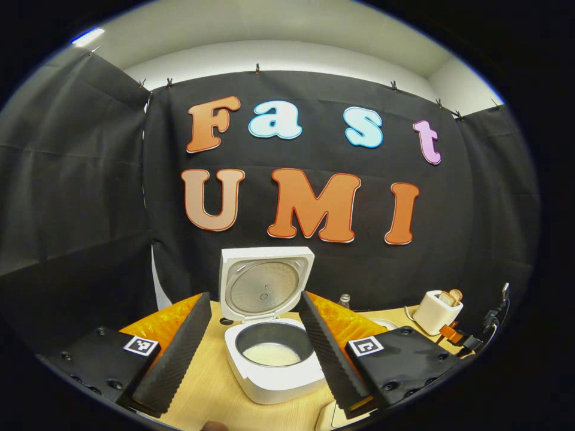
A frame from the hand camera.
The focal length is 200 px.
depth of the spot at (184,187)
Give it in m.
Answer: About 0.768 metres.
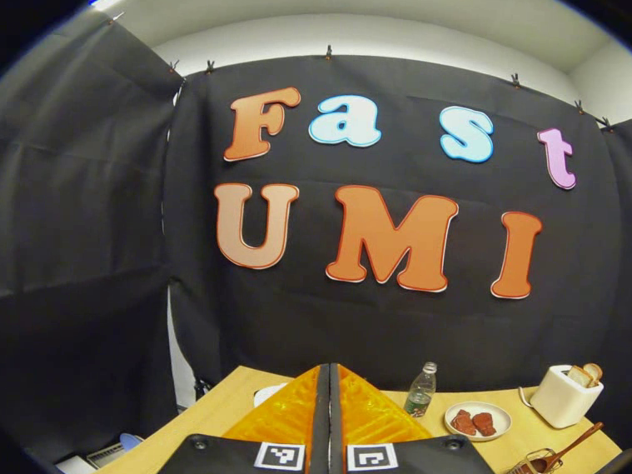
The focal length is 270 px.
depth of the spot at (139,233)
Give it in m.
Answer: About 0.748 metres.
